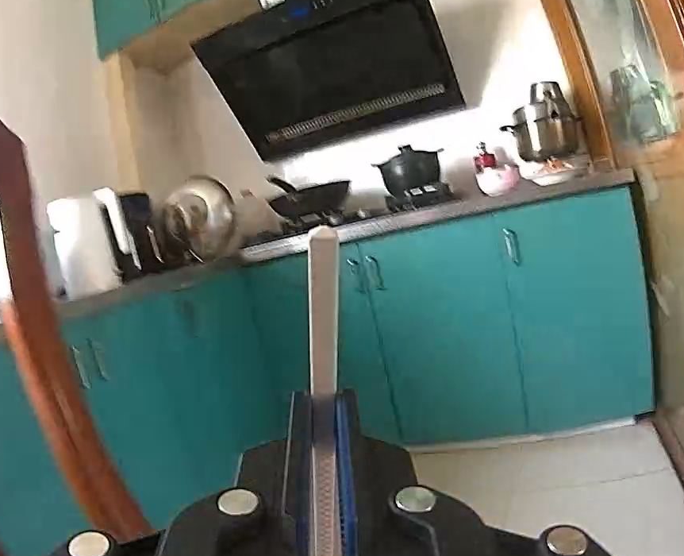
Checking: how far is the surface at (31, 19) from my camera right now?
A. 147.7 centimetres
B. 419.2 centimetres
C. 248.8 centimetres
A
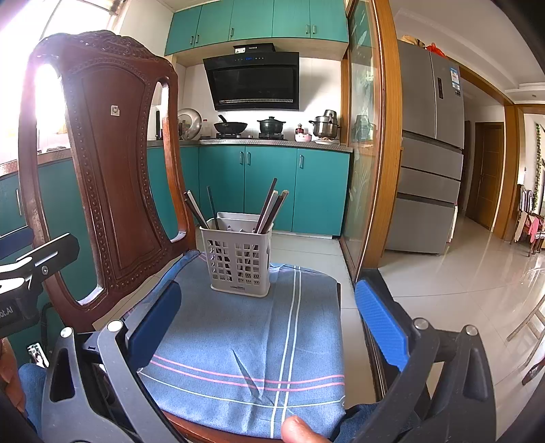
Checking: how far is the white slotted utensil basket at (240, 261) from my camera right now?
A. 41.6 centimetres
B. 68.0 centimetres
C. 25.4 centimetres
A
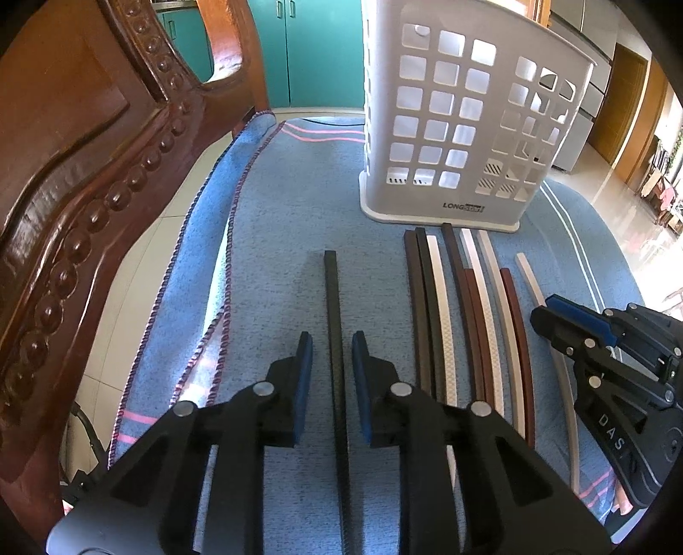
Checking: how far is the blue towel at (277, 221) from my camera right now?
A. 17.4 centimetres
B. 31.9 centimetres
A
